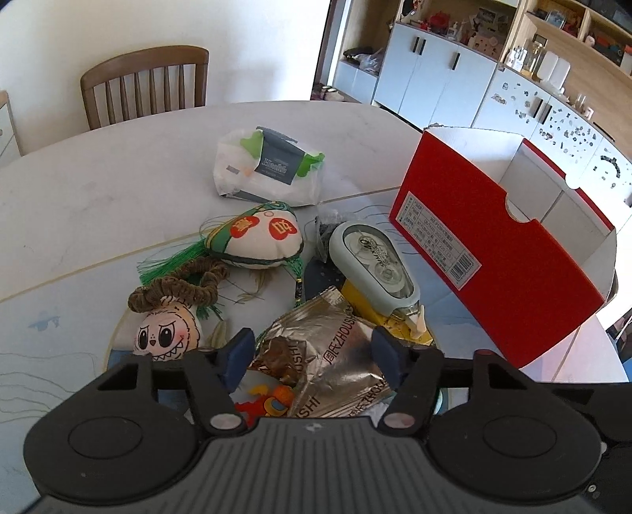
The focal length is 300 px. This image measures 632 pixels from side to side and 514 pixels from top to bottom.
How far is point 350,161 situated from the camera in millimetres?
373

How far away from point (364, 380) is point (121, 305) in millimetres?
180

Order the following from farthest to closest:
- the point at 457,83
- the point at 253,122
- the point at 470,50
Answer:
1. the point at 457,83
2. the point at 470,50
3. the point at 253,122

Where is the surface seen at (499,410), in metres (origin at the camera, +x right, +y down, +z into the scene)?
(0.045, 0.035, 0.054)

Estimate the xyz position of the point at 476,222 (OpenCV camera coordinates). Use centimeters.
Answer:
(13.5, -3.3, 21.5)

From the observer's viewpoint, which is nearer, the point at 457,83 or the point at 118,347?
the point at 118,347

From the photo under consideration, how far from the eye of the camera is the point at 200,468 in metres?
0.043

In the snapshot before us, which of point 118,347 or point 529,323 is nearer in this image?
point 118,347

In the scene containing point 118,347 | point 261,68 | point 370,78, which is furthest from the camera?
point 370,78

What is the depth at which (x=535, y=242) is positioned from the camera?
17.2cm

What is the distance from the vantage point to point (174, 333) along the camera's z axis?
151 mm

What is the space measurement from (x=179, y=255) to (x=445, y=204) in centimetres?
22.8

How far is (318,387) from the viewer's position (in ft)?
0.429

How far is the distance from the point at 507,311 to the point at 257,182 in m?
0.258

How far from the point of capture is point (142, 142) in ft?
1.087

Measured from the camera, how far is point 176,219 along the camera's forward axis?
10.00 inches

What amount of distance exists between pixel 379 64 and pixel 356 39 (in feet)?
1.817

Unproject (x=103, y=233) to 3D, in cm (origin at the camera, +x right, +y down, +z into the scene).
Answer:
(-19.7, -2.7, 22.7)

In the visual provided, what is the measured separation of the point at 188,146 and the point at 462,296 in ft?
1.188

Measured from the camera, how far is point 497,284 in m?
0.211

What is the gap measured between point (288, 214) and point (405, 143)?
1.098ft

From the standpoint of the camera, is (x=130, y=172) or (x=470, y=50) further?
(x=470, y=50)

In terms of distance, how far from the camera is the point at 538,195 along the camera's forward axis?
0.357 m
